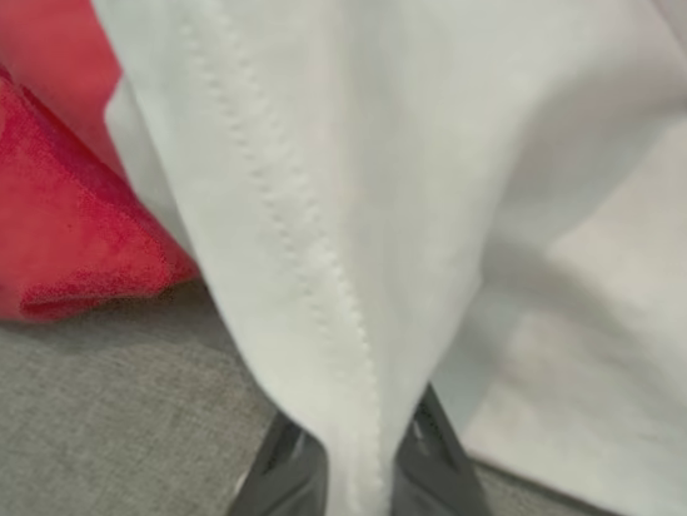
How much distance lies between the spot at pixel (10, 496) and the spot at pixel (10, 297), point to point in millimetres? 41 millimeters
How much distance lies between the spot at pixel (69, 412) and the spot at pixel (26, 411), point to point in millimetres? 10 millimeters
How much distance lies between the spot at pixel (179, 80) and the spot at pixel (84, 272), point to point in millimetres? 49 millimeters
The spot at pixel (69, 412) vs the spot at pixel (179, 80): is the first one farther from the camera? yes
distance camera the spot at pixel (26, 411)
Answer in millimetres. 128 millimeters
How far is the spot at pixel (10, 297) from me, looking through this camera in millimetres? 128 millimeters
